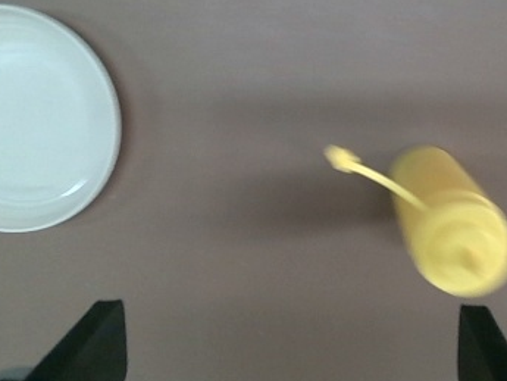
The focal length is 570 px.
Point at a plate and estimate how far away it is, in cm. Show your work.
Pixel: (5, 116)
Edge pixels: (2, 5), (2, 230)
Span in pixels = 230 - 5 = 225 px
True span ≈ 19.9 cm
Distance from the camera = focal length · true span / span in pixels = 570 · 19.9 / 225 = 50.4 cm
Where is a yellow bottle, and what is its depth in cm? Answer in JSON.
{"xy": [459, 237], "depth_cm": 35.2}
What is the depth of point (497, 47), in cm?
49.9
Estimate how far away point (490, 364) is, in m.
0.118
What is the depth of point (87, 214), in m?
0.524
